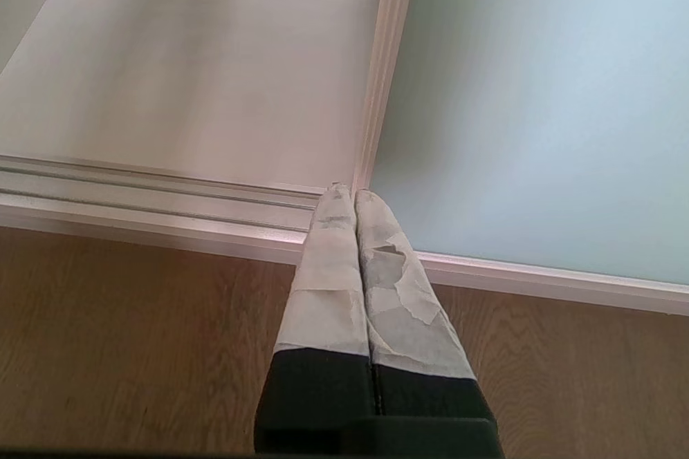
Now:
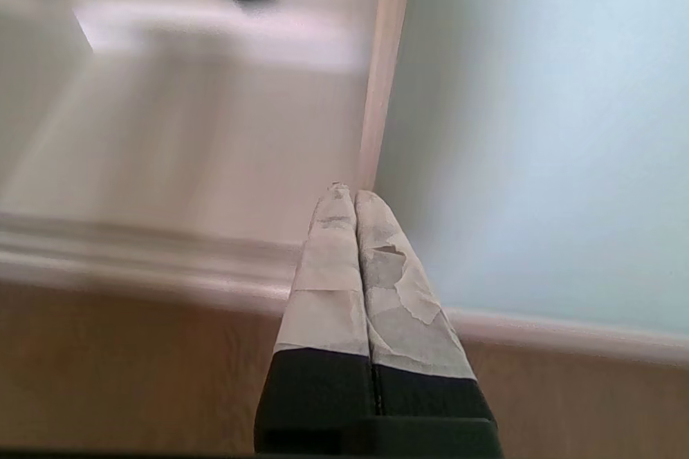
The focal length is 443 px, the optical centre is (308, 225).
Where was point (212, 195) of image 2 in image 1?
[200, 134]
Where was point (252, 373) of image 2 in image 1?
[245, 325]
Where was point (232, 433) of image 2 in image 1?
[223, 388]
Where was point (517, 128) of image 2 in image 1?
[570, 31]
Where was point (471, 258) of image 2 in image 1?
[490, 202]
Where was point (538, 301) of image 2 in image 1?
[557, 252]
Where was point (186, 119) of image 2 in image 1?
[172, 49]
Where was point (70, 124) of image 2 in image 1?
[42, 53]
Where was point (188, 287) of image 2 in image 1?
[175, 232]
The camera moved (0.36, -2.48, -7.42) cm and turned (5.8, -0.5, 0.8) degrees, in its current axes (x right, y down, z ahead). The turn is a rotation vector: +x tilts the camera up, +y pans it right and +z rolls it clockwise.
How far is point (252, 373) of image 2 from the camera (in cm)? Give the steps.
Same point in image 1: (245, 325)
Lens distortion: small
With the camera's turn undone = (245, 325) rotated by (-5.8, 0.5, -0.8) degrees = (249, 374)
Shift in x = 249 - 252 = -3 px, too small to triangulate
Depth by eye ≈ 80.0 cm
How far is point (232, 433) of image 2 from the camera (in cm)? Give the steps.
Same point in image 1: (223, 388)
Lens distortion: small
With the camera's turn undone = (223, 388) rotated by (-5.8, 0.5, -0.8) degrees = (226, 442)
Shift in y = 442 - 433 = 9 px, too small to triangulate
Depth by eye ≈ 71.5 cm
